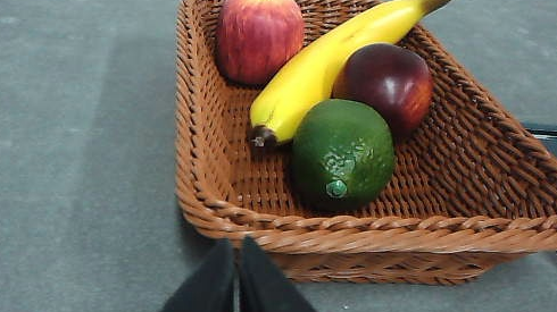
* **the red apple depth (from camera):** 37 centimetres
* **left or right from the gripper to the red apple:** right
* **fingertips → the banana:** 27 centimetres
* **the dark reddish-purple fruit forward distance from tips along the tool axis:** 21 centimetres
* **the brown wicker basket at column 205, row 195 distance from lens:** 22 centimetres
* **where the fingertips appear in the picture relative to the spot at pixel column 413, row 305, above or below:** above
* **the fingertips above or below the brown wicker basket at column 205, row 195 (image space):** below
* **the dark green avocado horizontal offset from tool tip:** 5 centimetres right
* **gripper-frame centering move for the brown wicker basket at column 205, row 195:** 1 centimetre left / 3 centimetres down
